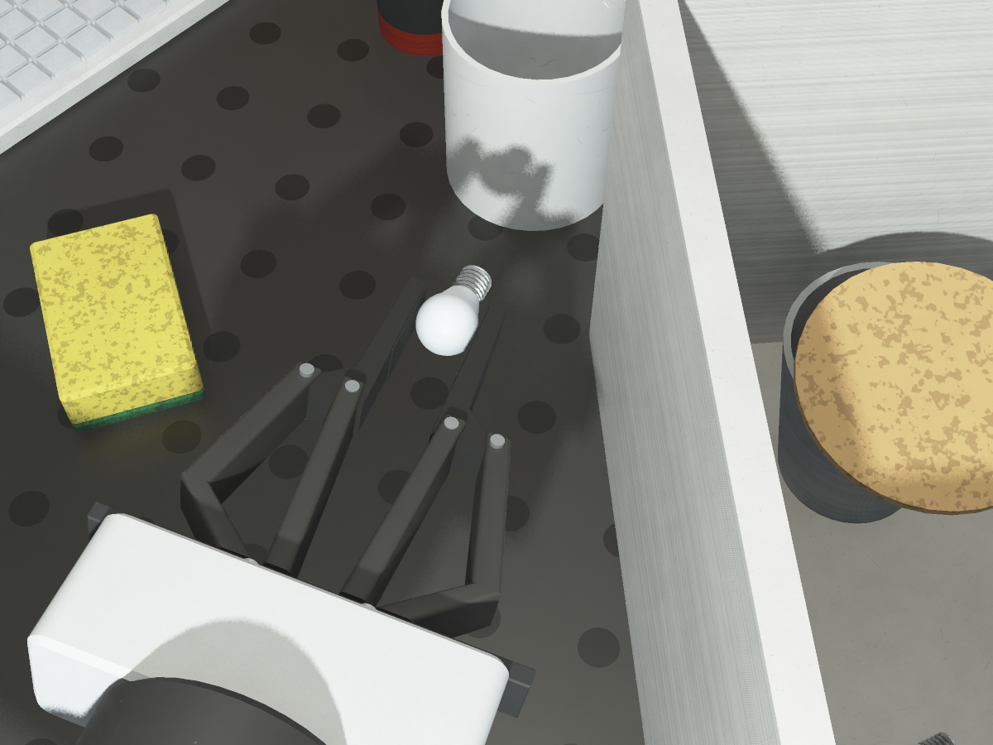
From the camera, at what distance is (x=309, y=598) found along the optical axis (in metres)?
0.37

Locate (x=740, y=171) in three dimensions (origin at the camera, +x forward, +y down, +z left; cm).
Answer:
(54.1, -7.8, -9.4)

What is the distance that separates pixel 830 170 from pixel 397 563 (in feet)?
0.81

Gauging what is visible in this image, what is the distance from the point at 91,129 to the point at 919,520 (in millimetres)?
446

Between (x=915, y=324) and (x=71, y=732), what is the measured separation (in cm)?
36.1

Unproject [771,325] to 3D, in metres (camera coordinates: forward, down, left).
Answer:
(0.631, -0.021, -0.124)

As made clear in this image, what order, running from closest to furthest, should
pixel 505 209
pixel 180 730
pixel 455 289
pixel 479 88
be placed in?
pixel 180 730, pixel 455 289, pixel 479 88, pixel 505 209

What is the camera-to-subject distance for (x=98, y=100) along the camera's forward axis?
0.73 meters

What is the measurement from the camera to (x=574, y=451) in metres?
0.61

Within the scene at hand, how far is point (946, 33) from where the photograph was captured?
0.49m

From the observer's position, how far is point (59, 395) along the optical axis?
23.47 inches

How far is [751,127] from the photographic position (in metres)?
0.52

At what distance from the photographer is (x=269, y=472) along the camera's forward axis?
1.992ft

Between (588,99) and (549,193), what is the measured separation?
0.06 meters

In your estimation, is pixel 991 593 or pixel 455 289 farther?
pixel 991 593

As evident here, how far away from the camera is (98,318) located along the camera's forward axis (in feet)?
2.02

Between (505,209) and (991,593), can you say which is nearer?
(991,593)
